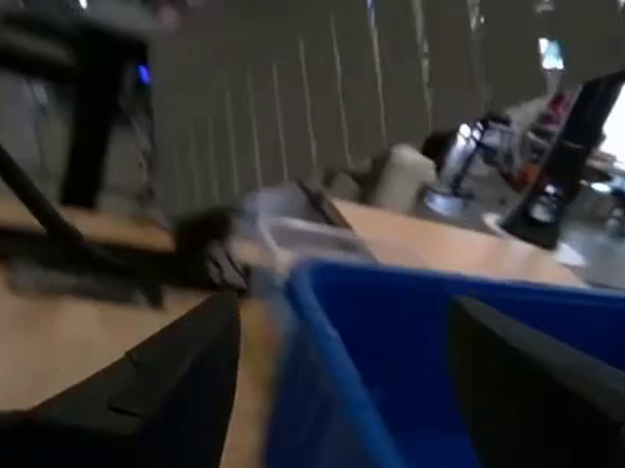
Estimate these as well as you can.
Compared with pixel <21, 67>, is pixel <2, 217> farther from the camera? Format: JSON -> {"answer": false}
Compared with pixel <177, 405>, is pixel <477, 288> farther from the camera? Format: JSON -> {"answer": true}
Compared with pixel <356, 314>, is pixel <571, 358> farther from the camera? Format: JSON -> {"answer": false}
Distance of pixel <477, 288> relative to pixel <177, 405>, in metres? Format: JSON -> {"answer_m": 0.564}
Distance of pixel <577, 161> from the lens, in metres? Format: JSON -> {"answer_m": 1.910}
